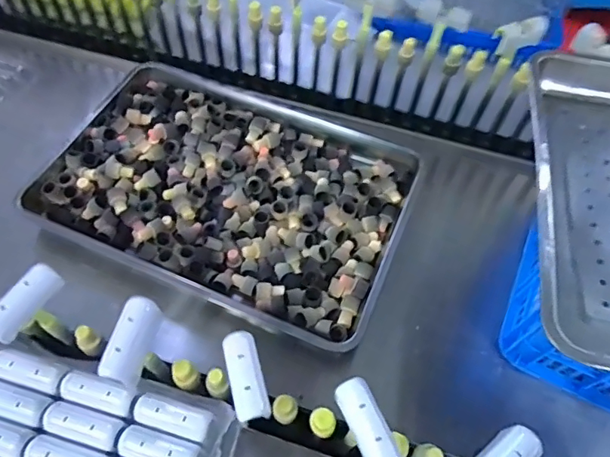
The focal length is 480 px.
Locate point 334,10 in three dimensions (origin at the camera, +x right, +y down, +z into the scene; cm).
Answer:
(5.2, -38.7, 84.9)

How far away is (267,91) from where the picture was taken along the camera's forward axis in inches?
37.74

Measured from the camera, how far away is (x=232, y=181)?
2.671 feet

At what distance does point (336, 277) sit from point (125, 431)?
368 mm

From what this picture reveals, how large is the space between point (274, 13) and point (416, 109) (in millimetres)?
304

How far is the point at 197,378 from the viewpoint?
1.663 feet

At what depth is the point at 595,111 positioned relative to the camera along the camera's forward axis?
0.596 metres

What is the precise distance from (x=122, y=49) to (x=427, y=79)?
628 mm

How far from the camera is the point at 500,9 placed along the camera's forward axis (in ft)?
3.461

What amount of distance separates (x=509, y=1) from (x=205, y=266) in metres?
0.871

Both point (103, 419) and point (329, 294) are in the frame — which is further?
point (329, 294)

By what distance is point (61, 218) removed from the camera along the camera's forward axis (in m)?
0.755

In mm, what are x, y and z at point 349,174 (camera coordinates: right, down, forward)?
(77, -94, 837)

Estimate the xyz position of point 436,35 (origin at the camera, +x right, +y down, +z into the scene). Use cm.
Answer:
(20.6, -30.3, 75.0)

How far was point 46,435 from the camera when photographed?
458mm

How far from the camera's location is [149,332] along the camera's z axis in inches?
17.67

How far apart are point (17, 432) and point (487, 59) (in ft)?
2.636

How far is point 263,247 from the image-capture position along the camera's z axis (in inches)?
29.72

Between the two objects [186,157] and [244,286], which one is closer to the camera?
[244,286]

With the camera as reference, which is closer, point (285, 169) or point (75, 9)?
point (285, 169)

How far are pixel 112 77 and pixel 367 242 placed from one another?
24.94 inches

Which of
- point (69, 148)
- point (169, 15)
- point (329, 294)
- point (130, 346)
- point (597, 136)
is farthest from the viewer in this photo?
point (169, 15)

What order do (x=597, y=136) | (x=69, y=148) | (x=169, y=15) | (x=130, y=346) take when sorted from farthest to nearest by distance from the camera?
(x=169, y=15), (x=69, y=148), (x=597, y=136), (x=130, y=346)
